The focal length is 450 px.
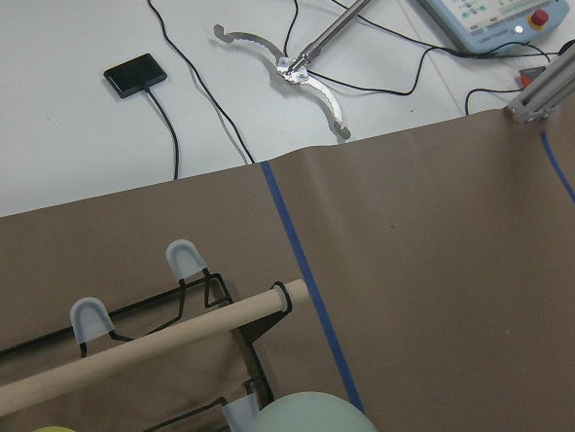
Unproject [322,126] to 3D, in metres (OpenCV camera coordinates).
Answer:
(0.053, -0.136, 0.689)

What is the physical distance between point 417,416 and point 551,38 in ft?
2.658

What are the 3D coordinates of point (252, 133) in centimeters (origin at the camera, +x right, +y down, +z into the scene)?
(-5.1, -11.8, 65.2)

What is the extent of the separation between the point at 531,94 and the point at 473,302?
293 mm

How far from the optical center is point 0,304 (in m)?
0.394

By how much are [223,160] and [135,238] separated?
213 millimetres

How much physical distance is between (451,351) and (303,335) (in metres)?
0.164

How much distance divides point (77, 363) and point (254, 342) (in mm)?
217

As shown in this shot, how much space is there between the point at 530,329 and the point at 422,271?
0.462 feet

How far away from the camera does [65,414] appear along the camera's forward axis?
371 millimetres

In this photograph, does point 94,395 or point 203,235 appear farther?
point 203,235

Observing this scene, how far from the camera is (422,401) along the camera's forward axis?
45.1 centimetres

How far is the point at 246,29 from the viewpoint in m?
0.730

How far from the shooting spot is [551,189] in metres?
0.606

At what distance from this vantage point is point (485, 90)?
2.644 feet

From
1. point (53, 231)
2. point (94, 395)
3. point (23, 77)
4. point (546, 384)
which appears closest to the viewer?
point (94, 395)

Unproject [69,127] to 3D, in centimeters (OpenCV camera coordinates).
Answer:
(-28.5, -11.5, 58.7)

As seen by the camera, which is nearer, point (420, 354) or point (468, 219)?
point (420, 354)

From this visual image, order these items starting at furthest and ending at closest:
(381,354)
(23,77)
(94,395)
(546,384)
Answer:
(23,77) → (546,384) → (381,354) → (94,395)

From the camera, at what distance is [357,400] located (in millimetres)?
436

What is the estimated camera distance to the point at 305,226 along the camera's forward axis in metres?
0.496

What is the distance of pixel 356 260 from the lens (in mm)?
495

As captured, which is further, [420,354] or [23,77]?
[23,77]
